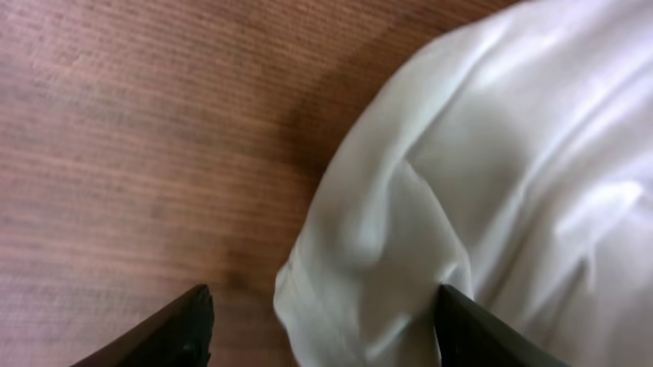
| more distant of the point at 517,345 / the point at 387,191 | the point at 387,191 |
| distance between the point at 170,87 and the point at 633,50 | 150 millimetres |
| distance from the point at 387,191 to the point at 517,345 | 51 millimetres |
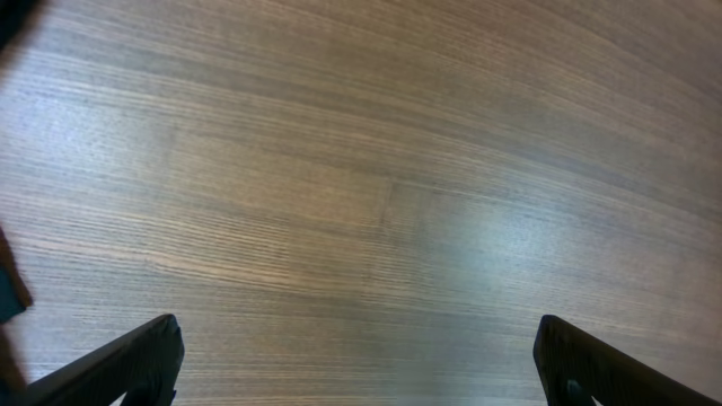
| more distant of the point at 527,41 / the point at 156,25 | the point at 527,41 |
| distance between the point at 434,238 and the point at 524,328 | 138 millimetres |
| distance from the point at 156,25 to the point at 423,201 | 233 millimetres |
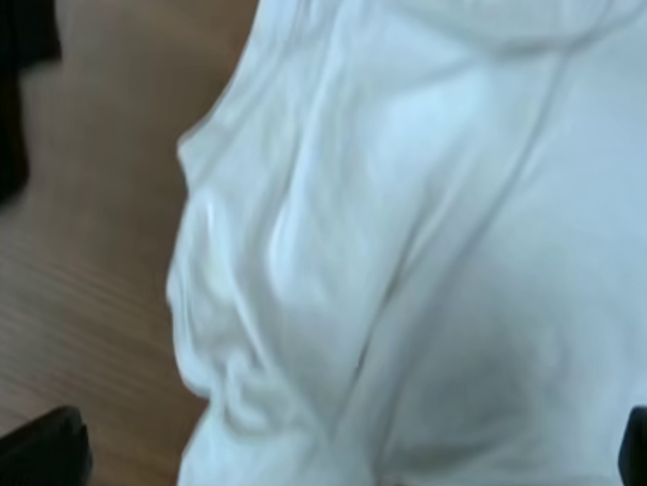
| more distant of the point at 270,50 / the point at 518,412 | the point at 518,412 |
| distance between the point at 537,107 and the point at 340,449 | 239 millimetres |
| distance from the point at 270,50 to the point at 153,46 | 57 millimetres |
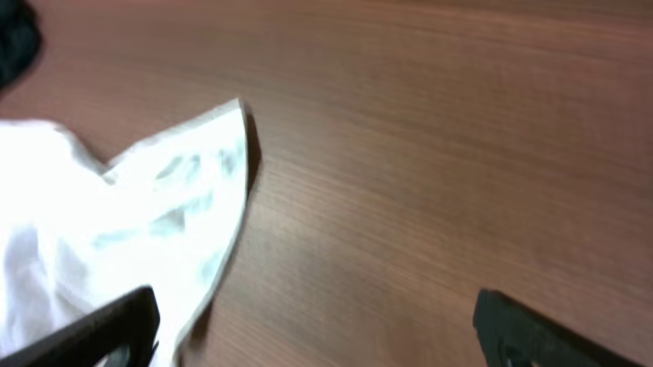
| distance between the point at 443,195 and the point at 581,61 | 102 millimetres |
| distance from the point at 528,249 to the point at 128,103 | 310 millimetres |
